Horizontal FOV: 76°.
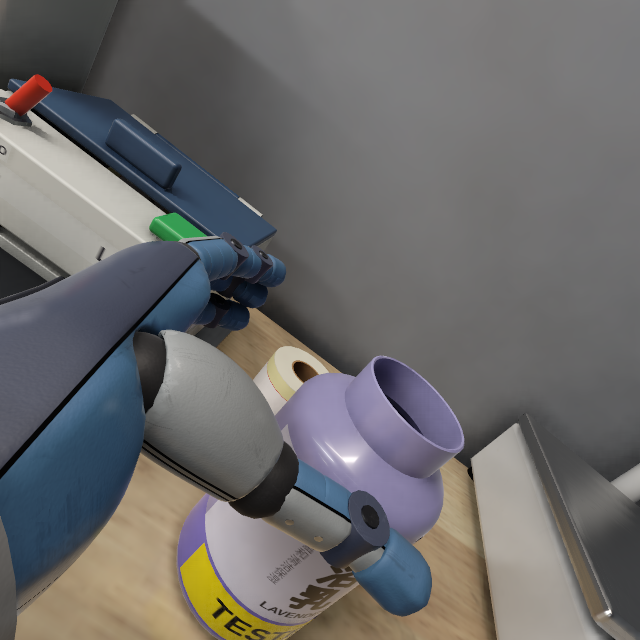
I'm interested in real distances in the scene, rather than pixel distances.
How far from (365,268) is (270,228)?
0.454 feet

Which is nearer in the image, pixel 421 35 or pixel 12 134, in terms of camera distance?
pixel 12 134

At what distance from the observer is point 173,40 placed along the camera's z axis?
405mm

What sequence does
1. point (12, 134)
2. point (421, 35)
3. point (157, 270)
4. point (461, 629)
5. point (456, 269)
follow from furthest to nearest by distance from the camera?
point (456, 269) → point (421, 35) → point (461, 629) → point (12, 134) → point (157, 270)

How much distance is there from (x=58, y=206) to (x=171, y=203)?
0.065m

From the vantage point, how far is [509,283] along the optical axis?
436 millimetres

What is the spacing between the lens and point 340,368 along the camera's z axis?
0.506 m

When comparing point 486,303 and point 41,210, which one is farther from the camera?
point 486,303

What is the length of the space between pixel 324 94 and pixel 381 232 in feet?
0.480

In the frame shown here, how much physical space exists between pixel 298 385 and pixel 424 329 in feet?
0.748

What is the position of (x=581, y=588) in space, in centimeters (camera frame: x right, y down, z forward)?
(16.3, 16.7, 25.5)

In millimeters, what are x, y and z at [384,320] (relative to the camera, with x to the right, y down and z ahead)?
(75, 1, 474)

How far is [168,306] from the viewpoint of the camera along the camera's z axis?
0.298 ft

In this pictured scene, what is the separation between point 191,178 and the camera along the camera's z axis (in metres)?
0.327

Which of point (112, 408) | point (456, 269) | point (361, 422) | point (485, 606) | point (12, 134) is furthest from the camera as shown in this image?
point (456, 269)

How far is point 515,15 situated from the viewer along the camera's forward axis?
1.160 feet

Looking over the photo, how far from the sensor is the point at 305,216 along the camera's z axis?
0.446 m

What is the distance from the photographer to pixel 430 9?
0.362 m

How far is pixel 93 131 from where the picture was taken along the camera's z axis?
10.85 inches

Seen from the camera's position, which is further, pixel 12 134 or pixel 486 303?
pixel 486 303

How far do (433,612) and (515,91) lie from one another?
437mm

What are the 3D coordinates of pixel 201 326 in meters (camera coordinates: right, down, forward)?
(-0.101, 0.006, 0.350)

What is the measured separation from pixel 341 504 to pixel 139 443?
0.052m
